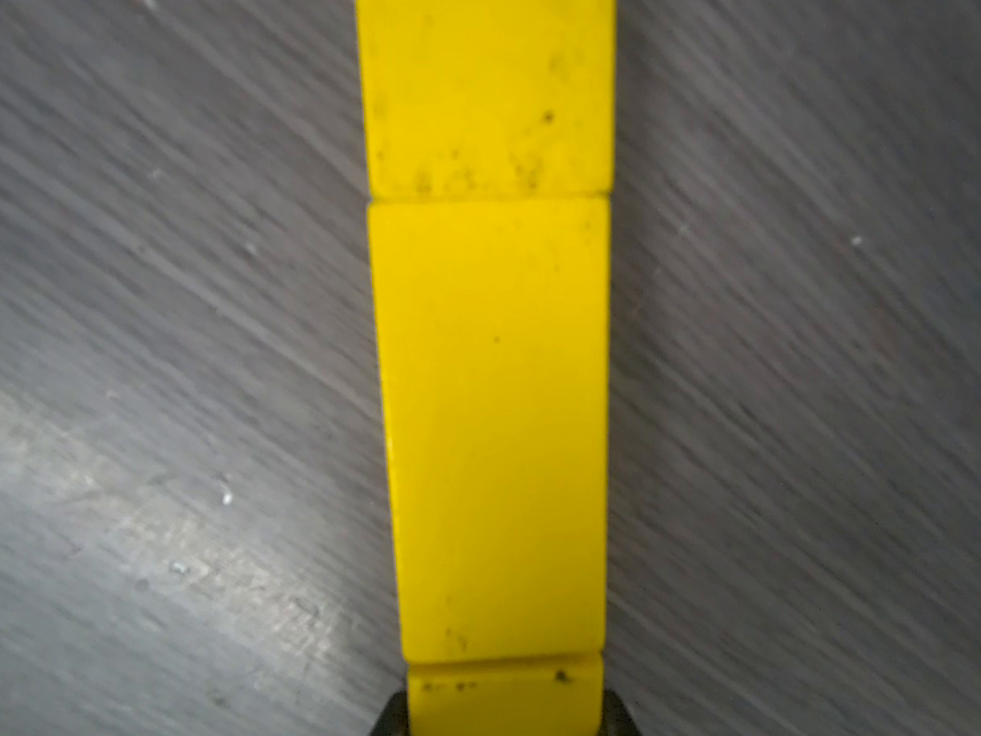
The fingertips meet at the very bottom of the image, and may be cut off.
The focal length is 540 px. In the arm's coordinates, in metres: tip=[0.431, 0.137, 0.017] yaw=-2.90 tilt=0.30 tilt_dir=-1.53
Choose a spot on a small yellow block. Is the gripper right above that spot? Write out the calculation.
Small yellow block: pixel (504, 720)
Spot straight below the gripper: (519, 715)
Error right in the picture ≈ -0.003 m
Error up in the picture ≈ 0.009 m
Picture right, in the arm's axes = (cos(yaw), sin(yaw)) = (cos(-2.90), sin(-2.90)) = (-0.971, -0.239)
Picture up, in the arm's axes = (-sin(yaw), cos(yaw)) = (0.239, -0.971)
Move = error right · picture right + error up · picture up = -0.003 · (-0.971, -0.239) + 0.009 · (0.239, -0.971) = (0.005, -0.008) m
Goal = tip + move = (0.431, 0.137) + (0.005, -0.008) = (0.436, 0.129) m
Distance to move = √(0.005² + (-0.008)²) = 0.009 m
Lined up (within 0.02 m)? 0.009 < 0.02, so yes
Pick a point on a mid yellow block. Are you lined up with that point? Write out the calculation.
Mid yellow block: pixel (484, 5)
Spot straight below the gripper: (519, 715)
Error right in the picture ≈ -0.006 m
Error up in the picture ≈ 0.098 m
Picture right, in the arm's axes = (cos(yaw), sin(yaw)) = (cos(-2.90), sin(-2.90)) = (-0.971, -0.239)
Picture up, in the arm's axes = (-sin(yaw), cos(yaw)) = (0.239, -0.971)
Move = error right · picture right + error up · picture up = -0.006 · (-0.971, -0.239) + 0.098 · (0.239, -0.971) = (0.029, -0.094) m
Goal = tip + move = (0.431, 0.137) + (0.029, -0.094) = (0.460, 0.043) m
Distance to move = √(0.029² + (-0.094)²) = 0.098 m
Lined up (within 0.02 m)? 0.098 ≥ 0.02, so no
